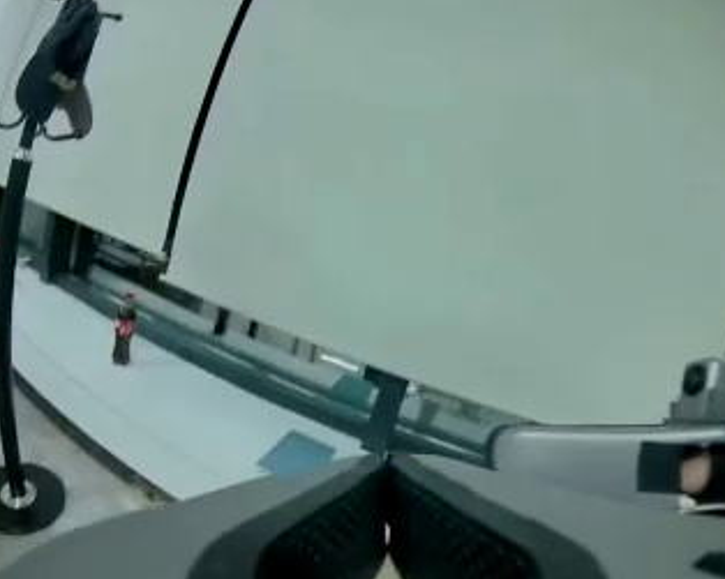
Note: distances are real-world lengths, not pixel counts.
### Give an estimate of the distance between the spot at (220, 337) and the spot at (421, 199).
about 105.7 centimetres

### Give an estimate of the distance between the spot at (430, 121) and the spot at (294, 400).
about 96.4 centimetres

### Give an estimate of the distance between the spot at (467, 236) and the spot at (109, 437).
about 129.9 centimetres

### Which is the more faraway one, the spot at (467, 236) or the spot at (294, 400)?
the spot at (294, 400)

